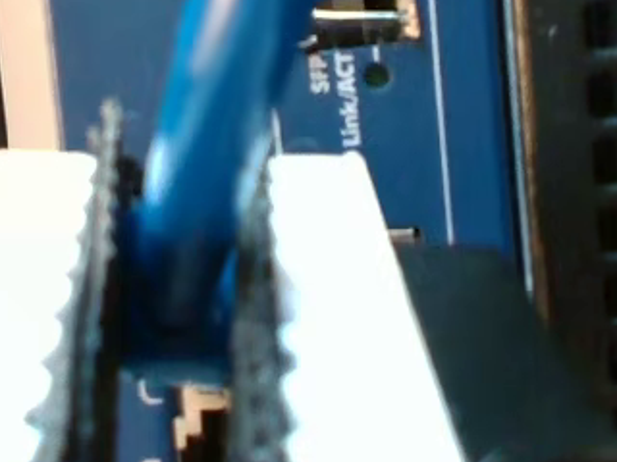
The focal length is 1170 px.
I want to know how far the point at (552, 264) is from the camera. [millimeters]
104 millimeters
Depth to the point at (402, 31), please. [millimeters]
112 millimeters
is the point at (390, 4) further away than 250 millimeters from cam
no
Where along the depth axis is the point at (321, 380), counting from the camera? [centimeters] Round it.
8 centimeters
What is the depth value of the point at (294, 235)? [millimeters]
92 millimeters
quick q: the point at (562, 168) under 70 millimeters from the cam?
no
